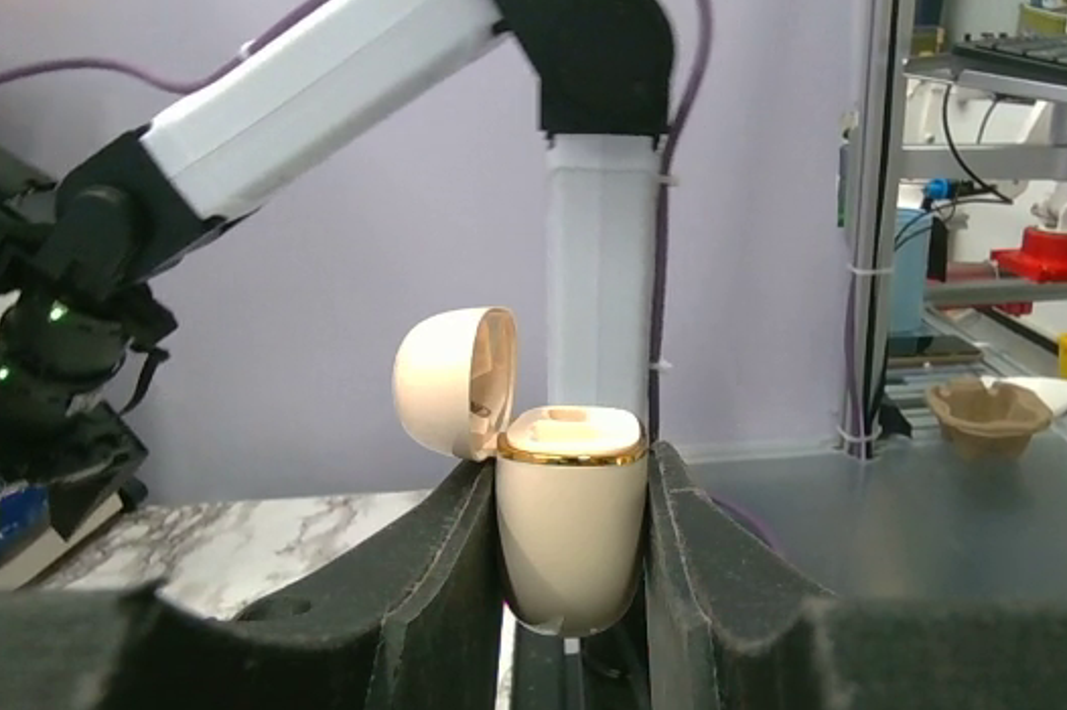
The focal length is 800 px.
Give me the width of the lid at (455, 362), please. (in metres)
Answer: 0.021 metres
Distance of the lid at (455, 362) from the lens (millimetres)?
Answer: 126 millimetres
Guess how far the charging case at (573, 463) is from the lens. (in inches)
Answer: 4.6 inches
